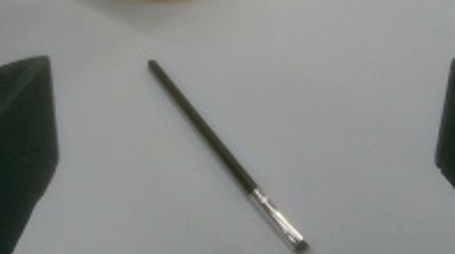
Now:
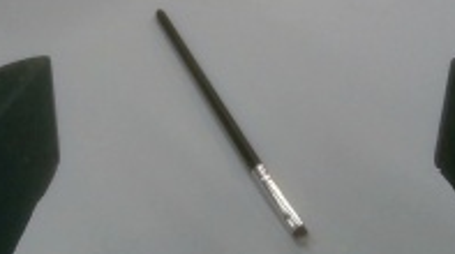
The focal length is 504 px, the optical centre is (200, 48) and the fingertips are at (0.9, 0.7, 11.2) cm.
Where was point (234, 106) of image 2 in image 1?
[227, 139]
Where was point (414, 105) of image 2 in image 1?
[406, 123]
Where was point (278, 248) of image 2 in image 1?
out of view
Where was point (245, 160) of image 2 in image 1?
[242, 186]
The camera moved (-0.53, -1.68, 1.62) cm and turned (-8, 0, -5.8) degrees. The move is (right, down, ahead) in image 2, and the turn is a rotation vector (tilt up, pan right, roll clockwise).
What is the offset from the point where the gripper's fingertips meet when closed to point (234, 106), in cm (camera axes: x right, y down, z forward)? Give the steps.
In image 1: (227, 139)
Lens distortion: small
Without the rotation = (227, 139) rotated by (8, 0, 5.8) degrees = (221, 70)
Parallax in y = 70 - 106 = -36 px
Pixels from centre = 70 - 48 = 22 px
Depth = (focal length · move down - pixels from centre · move ahead) / parallax = (504 · (-1.68) - 22 · 1.62) / (-36) = (-846.72 - 35.64) / (-36) = -882.36 / (-36) = 24.5 cm
Right of the camera = (x - centre x) · depth / focal length = (234 - 200) · 24.5 / 504 = 1.7 cm
Down from the camera = (y - centre y) · depth / focal length = (106 - 48) · 24.5 / 504 = 2.8 cm
Offset = (right, down, depth) - fingertips = (1.7, 2.8, 24.5) - (0.9, 0.7, 11.2) = (0.8, 2.1, 13.3) cm
Between the fingers? no
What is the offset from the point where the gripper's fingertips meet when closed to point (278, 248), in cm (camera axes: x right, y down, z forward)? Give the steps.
In image 1: out of view, so can't triangulate
Estimated depth ≈ 19.6 cm
Right of the camera = (x - centre x) · depth / focal length = (278 - 200) · 19.6 / 504 = 3.0 cm
Down from the camera = (y - centre y) · depth / focal length = (248 - 48) · 19.6 / 504 = 7.8 cm
Offset = (right, down, depth) - fingertips = (3.0, 7.8, 19.6) - (0.9, 0.7, 11.2) = (2.1, 7.1, 8.4) cm
Between the fingers? no
